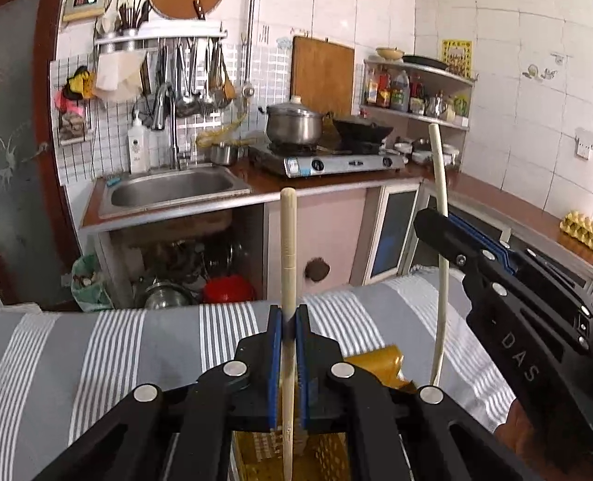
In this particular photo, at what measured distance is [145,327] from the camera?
0.373 m

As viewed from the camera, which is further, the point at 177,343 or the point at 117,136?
the point at 117,136

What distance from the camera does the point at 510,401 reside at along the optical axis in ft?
0.918

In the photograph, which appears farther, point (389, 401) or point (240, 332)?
point (240, 332)

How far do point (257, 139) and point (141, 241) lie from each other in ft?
2.562

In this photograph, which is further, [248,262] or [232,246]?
[232,246]

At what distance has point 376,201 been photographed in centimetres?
128.6

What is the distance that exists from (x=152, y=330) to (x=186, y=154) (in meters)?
1.000

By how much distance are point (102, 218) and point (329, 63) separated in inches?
55.31

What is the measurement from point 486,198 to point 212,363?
4.685 ft

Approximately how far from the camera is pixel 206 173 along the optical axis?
1.113 meters

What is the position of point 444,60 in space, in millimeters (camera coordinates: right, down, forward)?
(1051, -1266, 1529)

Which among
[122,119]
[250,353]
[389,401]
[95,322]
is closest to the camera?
[389,401]

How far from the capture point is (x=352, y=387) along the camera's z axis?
0.071m

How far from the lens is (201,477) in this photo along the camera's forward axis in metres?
0.040

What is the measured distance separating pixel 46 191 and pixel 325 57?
161.9 cm

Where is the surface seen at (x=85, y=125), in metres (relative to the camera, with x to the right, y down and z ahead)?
(-0.817, -0.455, 0.828)

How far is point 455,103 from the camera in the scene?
1519 mm

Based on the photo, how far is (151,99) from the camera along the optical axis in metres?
1.016

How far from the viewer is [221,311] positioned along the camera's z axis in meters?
0.433

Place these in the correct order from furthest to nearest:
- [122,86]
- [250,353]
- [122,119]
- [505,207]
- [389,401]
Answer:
[505,207] > [122,119] > [122,86] > [250,353] > [389,401]

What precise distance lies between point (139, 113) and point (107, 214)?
56.6 cm

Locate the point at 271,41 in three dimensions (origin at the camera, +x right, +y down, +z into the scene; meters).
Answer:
(-0.118, -1.022, 1.208)
